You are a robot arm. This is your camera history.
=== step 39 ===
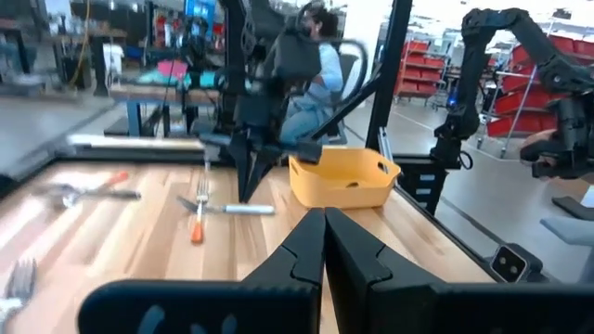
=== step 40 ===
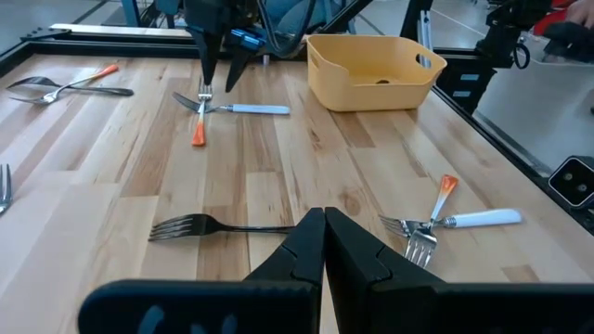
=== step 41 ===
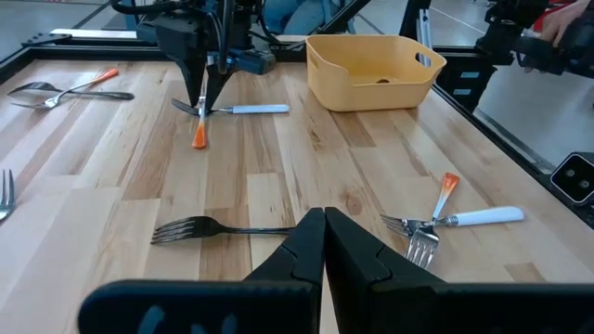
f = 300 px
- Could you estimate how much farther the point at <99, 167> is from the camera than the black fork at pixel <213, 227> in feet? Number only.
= 0.2
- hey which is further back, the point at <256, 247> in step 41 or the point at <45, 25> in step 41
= point at <45, 25> in step 41
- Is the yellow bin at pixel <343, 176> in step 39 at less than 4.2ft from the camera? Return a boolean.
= True
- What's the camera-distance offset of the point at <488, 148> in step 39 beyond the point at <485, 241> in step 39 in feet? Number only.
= 6.0
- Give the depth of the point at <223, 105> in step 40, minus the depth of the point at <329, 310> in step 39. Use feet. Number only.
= 0.4
